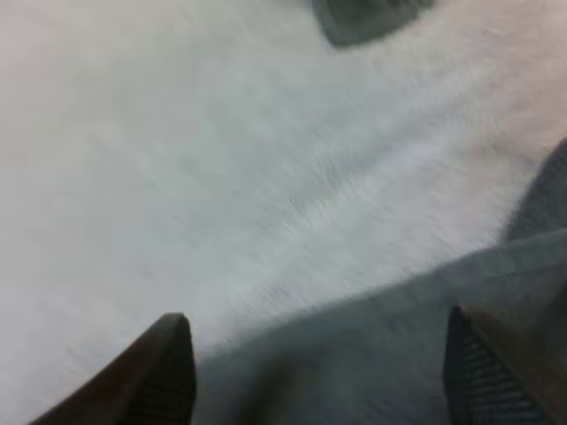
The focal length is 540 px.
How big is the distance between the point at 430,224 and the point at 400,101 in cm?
7.8

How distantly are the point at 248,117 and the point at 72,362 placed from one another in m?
0.15

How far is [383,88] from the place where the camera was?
31.3cm

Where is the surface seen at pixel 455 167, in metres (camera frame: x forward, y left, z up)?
(0.292, -0.087, 0.029)

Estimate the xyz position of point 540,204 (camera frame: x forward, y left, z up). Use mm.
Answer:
(284, -129, 9)

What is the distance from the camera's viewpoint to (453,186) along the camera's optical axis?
0.941 ft

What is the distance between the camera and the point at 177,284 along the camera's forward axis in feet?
0.84

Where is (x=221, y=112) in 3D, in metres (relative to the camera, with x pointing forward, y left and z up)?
(0.298, 0.041, 0.060)

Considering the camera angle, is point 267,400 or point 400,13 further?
point 400,13

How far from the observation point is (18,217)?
10.45 inches

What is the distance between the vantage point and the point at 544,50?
0.34 metres

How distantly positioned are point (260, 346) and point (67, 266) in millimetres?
102

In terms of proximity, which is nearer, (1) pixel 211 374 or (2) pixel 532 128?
(1) pixel 211 374

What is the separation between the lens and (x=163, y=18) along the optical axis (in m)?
0.32

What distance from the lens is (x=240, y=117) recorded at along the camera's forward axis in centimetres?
29.7

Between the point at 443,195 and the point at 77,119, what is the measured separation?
19.8 cm

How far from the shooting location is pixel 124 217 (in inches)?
10.57

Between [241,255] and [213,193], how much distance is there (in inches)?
1.47

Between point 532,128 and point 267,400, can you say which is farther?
point 532,128

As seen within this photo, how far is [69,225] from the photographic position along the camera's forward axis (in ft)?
0.87

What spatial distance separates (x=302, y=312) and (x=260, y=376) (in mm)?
50
